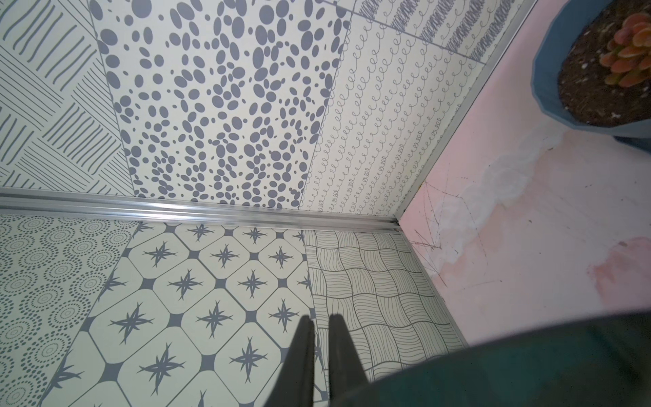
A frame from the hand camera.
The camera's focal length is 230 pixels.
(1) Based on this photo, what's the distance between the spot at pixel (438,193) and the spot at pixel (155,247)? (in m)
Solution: About 0.570 meters.
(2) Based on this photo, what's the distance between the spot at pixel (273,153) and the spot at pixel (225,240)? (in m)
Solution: About 0.199 meters.
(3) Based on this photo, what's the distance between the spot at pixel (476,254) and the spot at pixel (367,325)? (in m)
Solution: About 0.227 meters.
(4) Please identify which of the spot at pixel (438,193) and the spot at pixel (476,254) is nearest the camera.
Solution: The spot at pixel (476,254).
